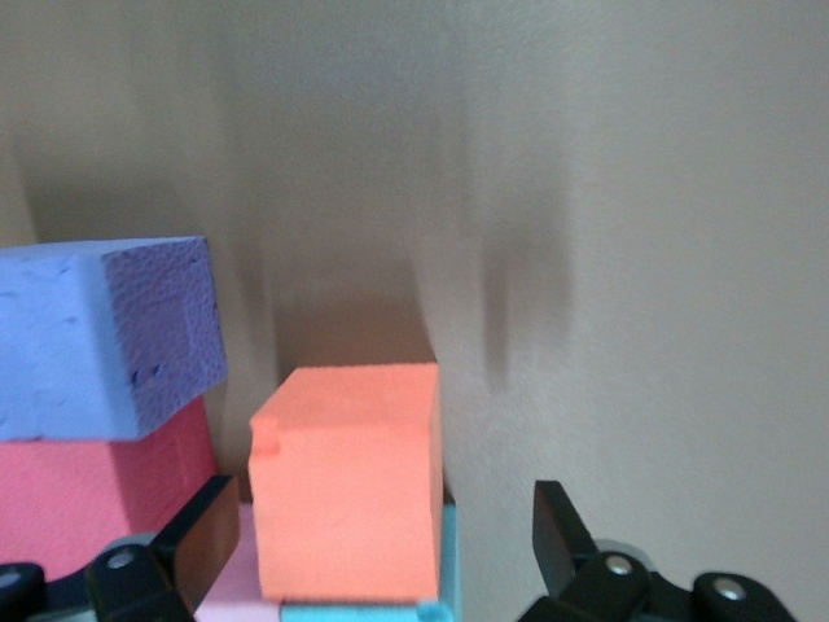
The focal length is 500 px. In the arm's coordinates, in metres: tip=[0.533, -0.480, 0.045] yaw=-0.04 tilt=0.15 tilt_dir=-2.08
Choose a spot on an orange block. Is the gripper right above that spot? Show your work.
Orange block: pixel (349, 500)
Spot straight below the gripper: (387, 506)
Error right in the picture ~ -0.009 m
Error up in the picture ~ 0.011 m
Picture right, in the arm's axes = (cos(yaw), sin(yaw)) = (cos(-0.04), sin(-0.04)) = (0.999, -0.040)
Picture up, in the arm's axes = (-sin(yaw), cos(yaw)) = (0.040, 0.999)
Move = error right * picture right + error up * picture up = -0.009 * (0.999, -0.040) + 0.011 * (0.040, 0.999) = (-0.009, 0.011) m
Goal = tip + move = (0.533, -0.480) + (-0.009, 0.011) = (0.524, -0.469) m
Length of the move = sqrt((-0.009)**2 + 0.011**2) = 0.014 m
Lined up (within 0.02 m)? 0.014 < 0.02, so yes
